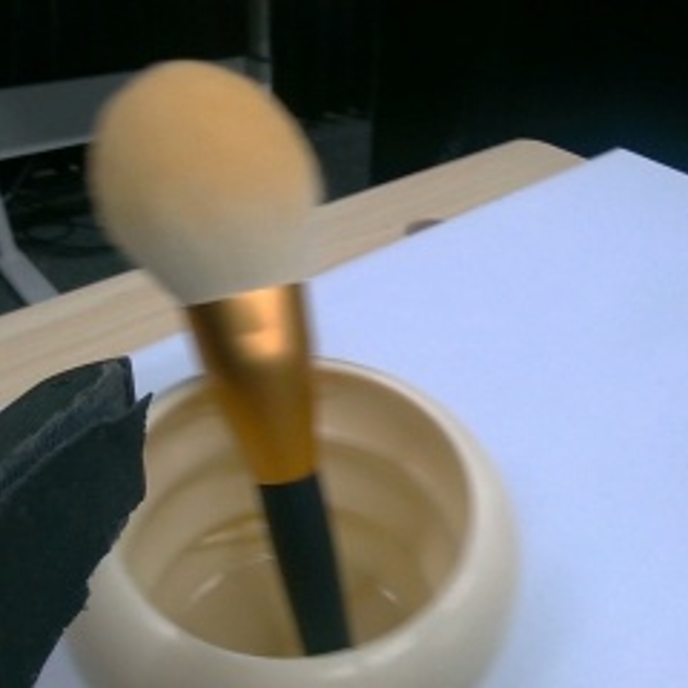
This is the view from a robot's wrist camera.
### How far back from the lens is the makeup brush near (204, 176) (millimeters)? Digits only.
131

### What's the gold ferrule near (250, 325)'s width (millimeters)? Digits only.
22

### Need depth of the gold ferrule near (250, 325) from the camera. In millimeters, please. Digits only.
142

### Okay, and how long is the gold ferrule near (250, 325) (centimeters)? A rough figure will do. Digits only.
5

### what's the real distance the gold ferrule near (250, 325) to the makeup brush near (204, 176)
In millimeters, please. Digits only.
34

